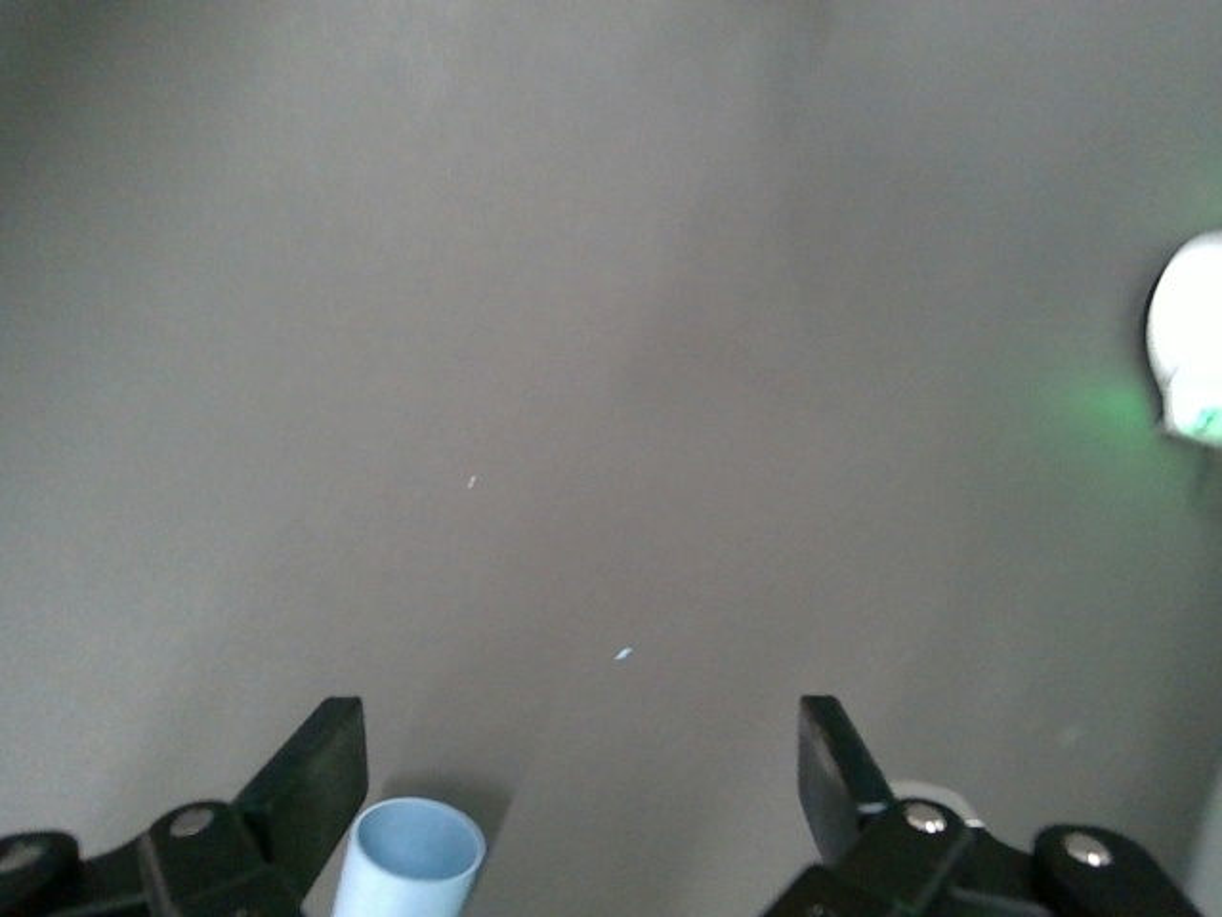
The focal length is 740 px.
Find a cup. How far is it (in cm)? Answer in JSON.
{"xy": [413, 858], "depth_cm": 44.7}
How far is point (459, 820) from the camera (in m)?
0.462
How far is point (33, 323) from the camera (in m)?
0.414
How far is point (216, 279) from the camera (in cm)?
43.6
